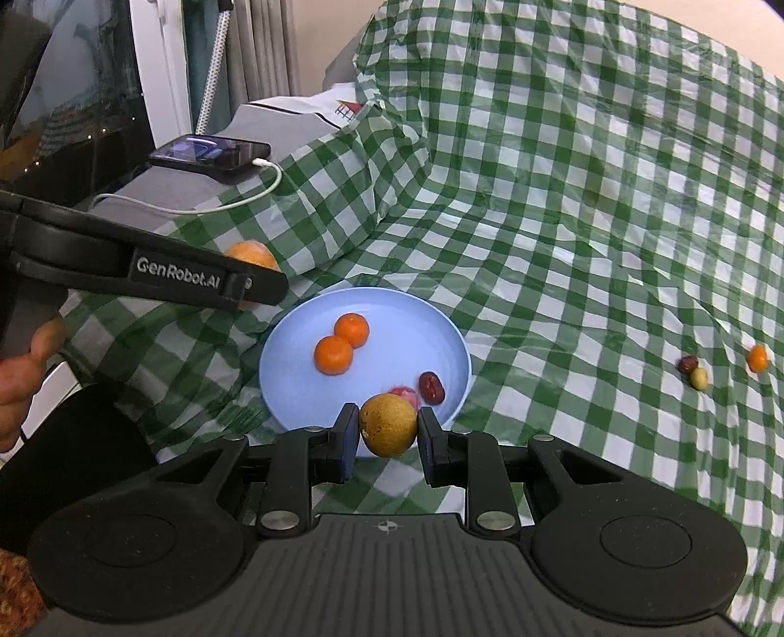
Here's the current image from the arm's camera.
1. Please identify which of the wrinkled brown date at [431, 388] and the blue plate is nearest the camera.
wrinkled brown date
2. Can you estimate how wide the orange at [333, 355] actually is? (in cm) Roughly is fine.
4
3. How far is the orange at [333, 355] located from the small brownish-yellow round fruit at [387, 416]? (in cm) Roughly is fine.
22
